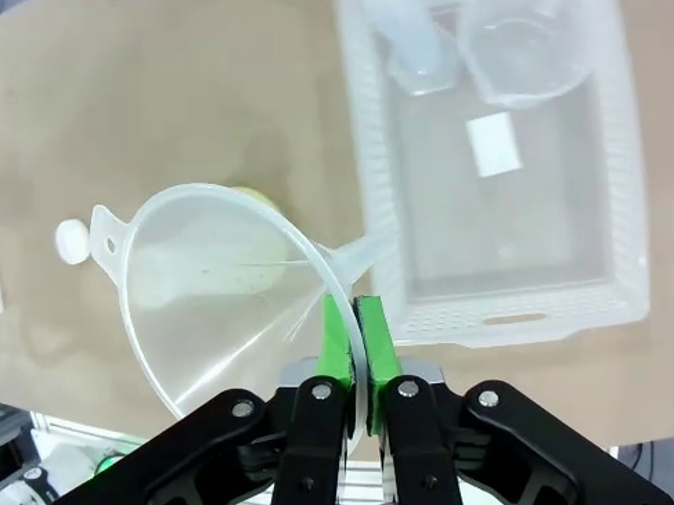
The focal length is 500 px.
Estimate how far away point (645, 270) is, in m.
0.331
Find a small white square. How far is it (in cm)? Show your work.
Pixel: (493, 139)
Endpoints: (487, 117), (501, 172)
Span in the image = sqrt((501 - 487)^2 + (172 - 117)^2) = 57 px
Physical span ≈ 4.9 cm
Distance = focal length * physical span / span in the image = 500 * 4.9 / 57 = 43.0 cm
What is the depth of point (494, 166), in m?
0.424
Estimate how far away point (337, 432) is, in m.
0.090
